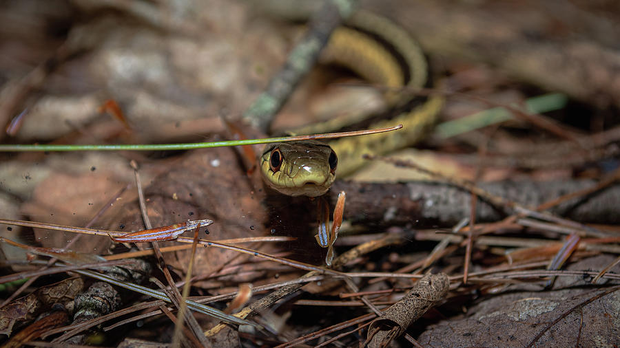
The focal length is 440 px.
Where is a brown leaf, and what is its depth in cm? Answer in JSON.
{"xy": [202, 200], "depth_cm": 8.5}
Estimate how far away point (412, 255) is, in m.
0.095
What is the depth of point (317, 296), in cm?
8.1
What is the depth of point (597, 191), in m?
0.105
